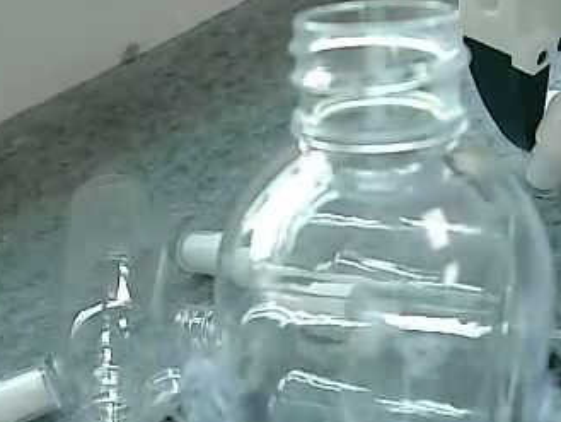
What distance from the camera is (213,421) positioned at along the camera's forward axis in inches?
4.49

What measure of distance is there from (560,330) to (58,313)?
19.3 cm

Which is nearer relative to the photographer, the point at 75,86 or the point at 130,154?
the point at 130,154

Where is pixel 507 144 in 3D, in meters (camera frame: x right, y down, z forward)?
(0.099, -0.029, 0.337)

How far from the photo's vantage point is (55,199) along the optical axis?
0.38 metres

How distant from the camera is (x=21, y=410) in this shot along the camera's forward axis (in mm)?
263

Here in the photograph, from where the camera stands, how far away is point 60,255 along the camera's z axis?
34.4 centimetres

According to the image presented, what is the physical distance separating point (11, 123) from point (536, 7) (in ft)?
1.01

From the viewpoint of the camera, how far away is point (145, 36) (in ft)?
1.60

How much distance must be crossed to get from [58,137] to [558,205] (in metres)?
0.27

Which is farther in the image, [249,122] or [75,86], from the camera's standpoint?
[75,86]

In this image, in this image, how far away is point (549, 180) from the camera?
307mm

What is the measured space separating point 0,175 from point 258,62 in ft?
0.51

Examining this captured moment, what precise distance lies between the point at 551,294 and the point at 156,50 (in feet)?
1.01

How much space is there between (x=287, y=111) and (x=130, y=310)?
0.478 feet

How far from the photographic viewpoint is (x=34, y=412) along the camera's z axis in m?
0.27

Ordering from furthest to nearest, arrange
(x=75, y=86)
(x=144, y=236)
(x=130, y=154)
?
(x=75, y=86) → (x=130, y=154) → (x=144, y=236)

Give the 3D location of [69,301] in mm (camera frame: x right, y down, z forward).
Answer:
(-87, 37, 319)

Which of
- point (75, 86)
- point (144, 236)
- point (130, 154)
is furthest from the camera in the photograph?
point (75, 86)

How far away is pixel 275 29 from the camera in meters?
0.48

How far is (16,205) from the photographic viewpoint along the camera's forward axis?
15.10 inches

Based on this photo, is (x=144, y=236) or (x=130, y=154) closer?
(x=144, y=236)

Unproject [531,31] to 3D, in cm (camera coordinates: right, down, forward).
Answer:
(8.4, -6.0, 26.1)
